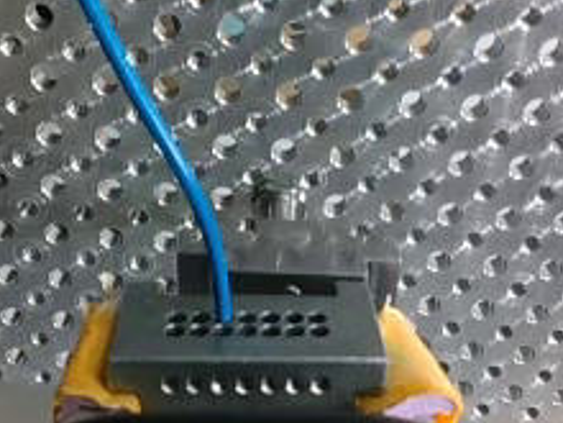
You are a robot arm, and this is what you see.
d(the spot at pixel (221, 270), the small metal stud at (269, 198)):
0.137 metres
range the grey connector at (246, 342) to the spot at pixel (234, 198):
0.152 metres
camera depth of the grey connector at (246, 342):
0.124 metres
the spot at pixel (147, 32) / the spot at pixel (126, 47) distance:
0.009 metres
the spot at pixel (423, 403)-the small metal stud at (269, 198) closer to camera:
the spot at pixel (423, 403)
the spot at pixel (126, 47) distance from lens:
0.245 metres
